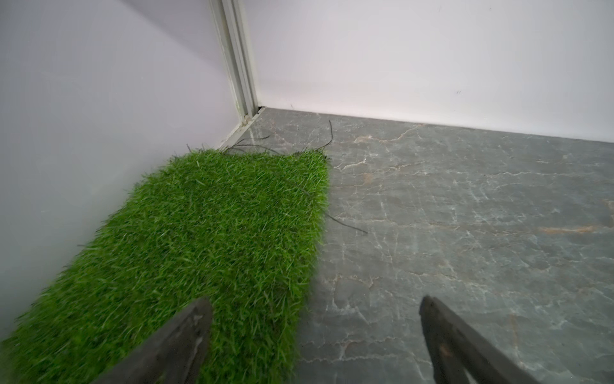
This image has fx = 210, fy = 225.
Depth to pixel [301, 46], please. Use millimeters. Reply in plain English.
From the lens, pixel [301, 46] is about 397 mm away.
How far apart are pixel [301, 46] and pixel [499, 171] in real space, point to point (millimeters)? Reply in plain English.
The distance of pixel [301, 46] from pixel [499, 171] is about 366 mm.
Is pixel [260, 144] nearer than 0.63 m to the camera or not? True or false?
True
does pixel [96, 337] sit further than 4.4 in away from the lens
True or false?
True
